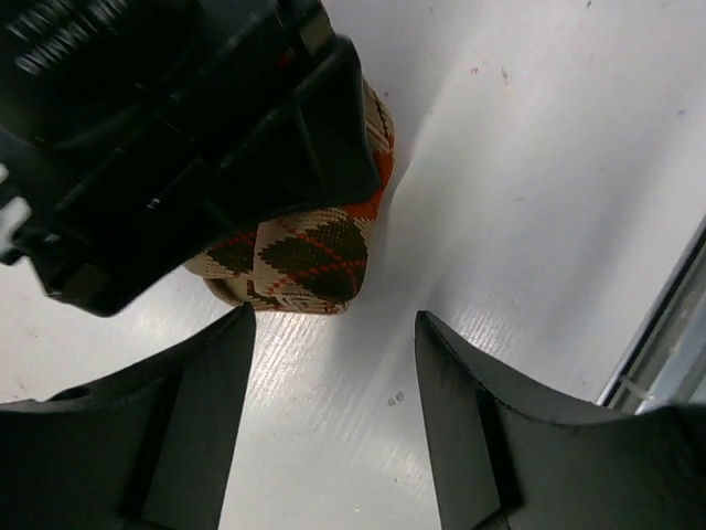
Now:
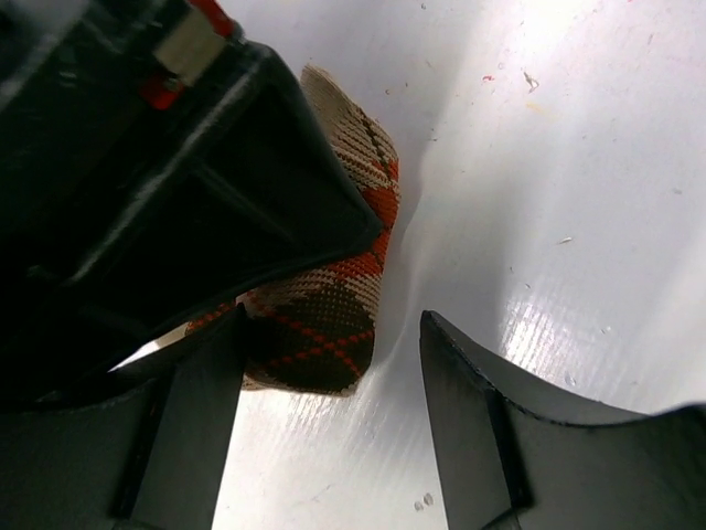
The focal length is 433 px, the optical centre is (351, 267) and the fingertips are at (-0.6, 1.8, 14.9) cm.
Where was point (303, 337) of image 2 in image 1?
[326, 254]
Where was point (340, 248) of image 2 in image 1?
[351, 195]
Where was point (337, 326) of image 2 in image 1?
[348, 251]
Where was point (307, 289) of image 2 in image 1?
[328, 220]
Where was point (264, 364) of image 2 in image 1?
[293, 274]
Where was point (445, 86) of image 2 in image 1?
[442, 73]
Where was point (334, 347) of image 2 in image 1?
[346, 266]
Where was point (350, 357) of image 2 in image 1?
[355, 276]
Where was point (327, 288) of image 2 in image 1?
[342, 222]
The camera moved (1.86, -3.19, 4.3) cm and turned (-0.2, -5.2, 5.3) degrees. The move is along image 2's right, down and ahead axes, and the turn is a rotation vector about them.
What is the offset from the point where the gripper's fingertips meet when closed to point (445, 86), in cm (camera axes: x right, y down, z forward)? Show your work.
Same point in image 1: (442, 73)
Lens distortion: small
Without the rotation = (442, 73) rotated by (0.2, 5.2, -5.3) degrees = (465, 57)
Shift in y = 57 − 86 = -29 px
Pixels from centre = 57 − 267 = -210 px
Depth = (focal length × move down − pixels from centre × move ahead) / shift = (433 × (-3.19) − (-210) × 4.3) / (-29) = (-1381.27 − (-903)) / (-29) = -478.27 / (-29) = 16.5 cm
Right of the camera = (x − centre x) × depth / focal length = (445 − 351) × 16.5 / 433 = 3.6 cm
Down from the camera = (y − centre y) × depth / focal length = (86 − 267) × 16.5 / 433 = -6.9 cm
From the fingertips = (right, down, depth) − fingertips = (3.6, -6.9, 16.5) − (-0.6, 1.8, 14.9) = (4.2, -8.7, 1.6) cm
Between the fingers? no
